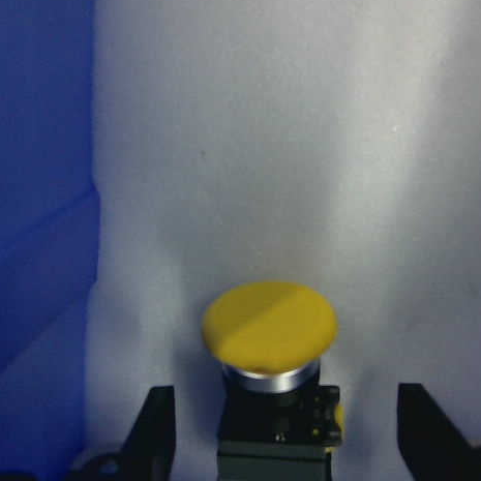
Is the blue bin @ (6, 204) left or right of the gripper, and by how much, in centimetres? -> 6.4 centimetres to the left.
